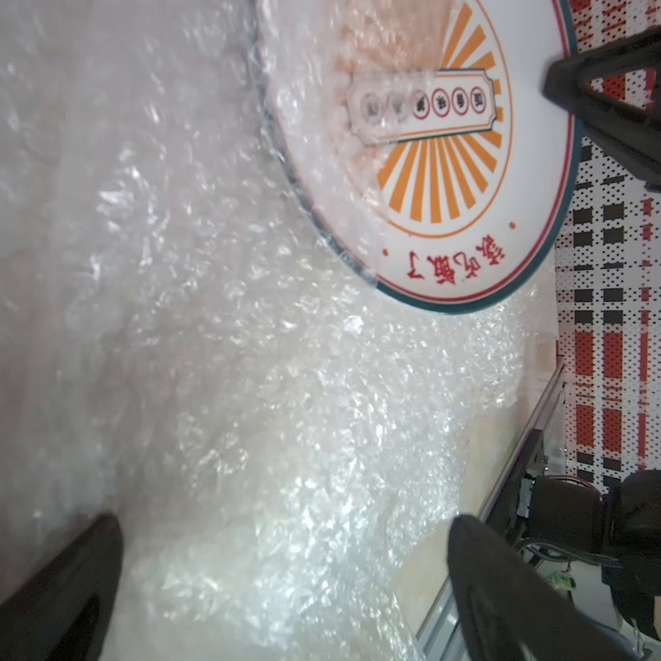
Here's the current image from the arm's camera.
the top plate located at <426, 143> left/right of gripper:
Right
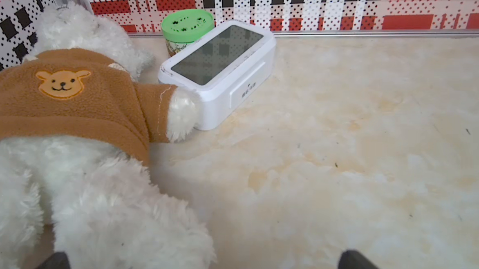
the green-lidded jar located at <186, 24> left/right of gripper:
Left
